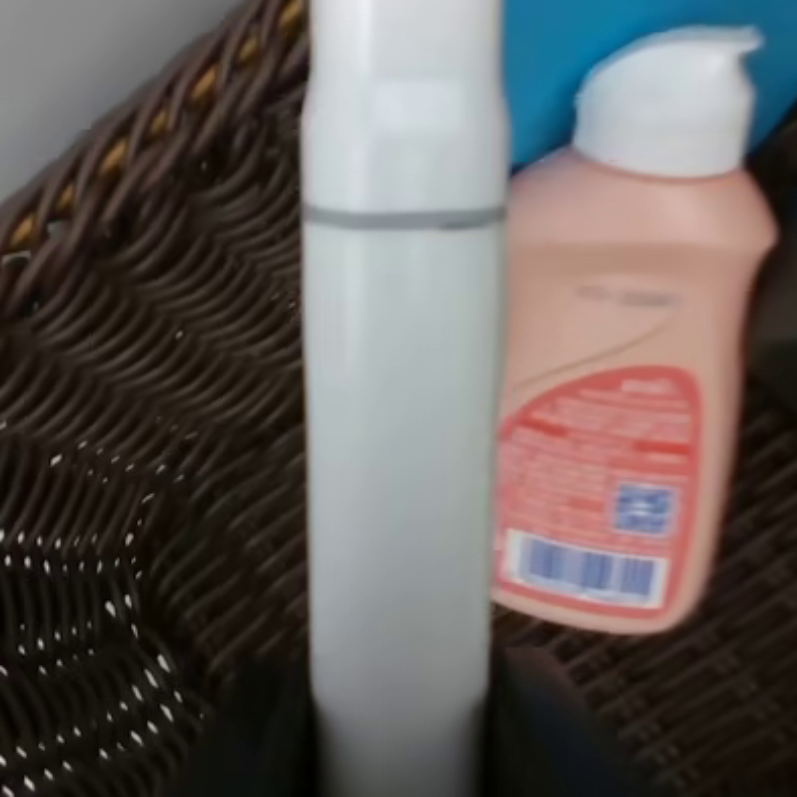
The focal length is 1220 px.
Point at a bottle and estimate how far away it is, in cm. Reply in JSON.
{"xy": [640, 227], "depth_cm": 20.6}
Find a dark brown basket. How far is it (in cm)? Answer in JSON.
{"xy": [15, 524], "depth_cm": 25.9}
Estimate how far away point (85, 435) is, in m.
0.26
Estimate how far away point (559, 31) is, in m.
0.20
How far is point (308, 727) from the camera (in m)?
0.10
